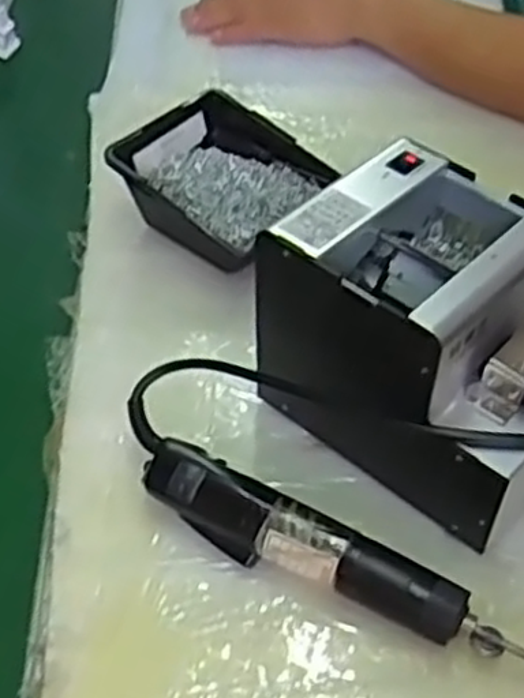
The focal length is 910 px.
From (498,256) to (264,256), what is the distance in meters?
0.126

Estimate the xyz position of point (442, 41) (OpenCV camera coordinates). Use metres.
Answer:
(0.158, -0.265, 0.810)

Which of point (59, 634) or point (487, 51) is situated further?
point (487, 51)

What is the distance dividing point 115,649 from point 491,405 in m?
0.244

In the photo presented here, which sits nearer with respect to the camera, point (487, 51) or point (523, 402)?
point (523, 402)

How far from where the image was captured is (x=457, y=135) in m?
0.788

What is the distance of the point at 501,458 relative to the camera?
1.542 feet

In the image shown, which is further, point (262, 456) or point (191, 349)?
point (191, 349)

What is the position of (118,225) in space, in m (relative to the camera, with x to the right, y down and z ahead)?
(-0.112, -0.095, 0.741)

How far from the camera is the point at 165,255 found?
70.6cm

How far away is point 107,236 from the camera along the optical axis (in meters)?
0.737

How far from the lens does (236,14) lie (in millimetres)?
905

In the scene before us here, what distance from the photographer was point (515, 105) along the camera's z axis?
0.805 metres

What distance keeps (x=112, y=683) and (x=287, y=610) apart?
10.0cm

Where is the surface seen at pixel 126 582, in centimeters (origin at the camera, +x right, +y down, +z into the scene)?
(-7.7, 13.2, 50.8)

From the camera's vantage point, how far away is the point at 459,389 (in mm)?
490

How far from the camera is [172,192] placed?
691mm

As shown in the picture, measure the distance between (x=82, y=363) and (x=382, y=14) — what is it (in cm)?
42.8

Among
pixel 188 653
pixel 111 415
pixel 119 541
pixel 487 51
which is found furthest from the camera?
pixel 487 51

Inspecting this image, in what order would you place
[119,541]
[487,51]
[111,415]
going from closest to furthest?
1. [119,541]
2. [111,415]
3. [487,51]

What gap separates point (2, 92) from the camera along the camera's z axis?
0.926 meters

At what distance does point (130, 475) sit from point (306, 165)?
0.283m

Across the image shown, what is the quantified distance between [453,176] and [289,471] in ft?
0.665
